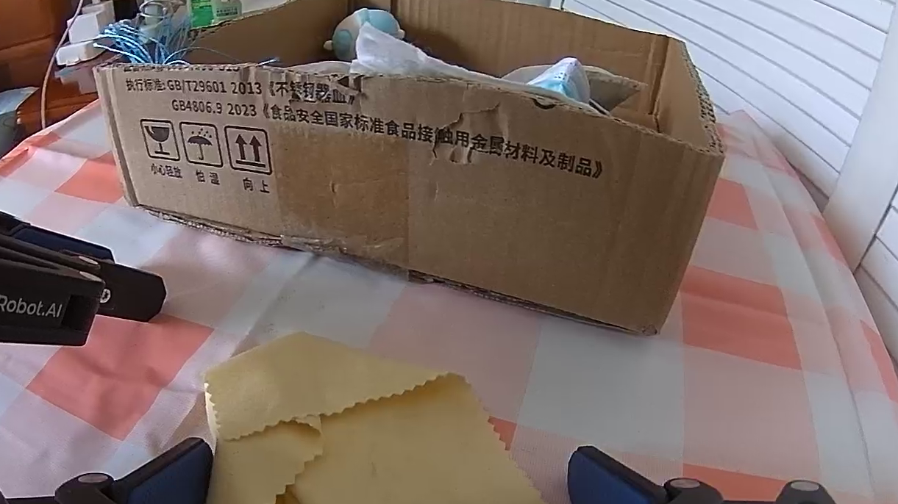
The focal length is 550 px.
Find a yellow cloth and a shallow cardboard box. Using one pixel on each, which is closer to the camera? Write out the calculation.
Yellow cloth: at (368, 462), depth: about 13.4 cm
Shallow cardboard box: at (568, 210), depth: about 16.6 cm
Comparison: 13.4 < 16.6
Closer: yellow cloth
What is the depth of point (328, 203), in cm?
20.3
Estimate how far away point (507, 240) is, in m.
0.183
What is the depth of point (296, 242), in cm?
22.2
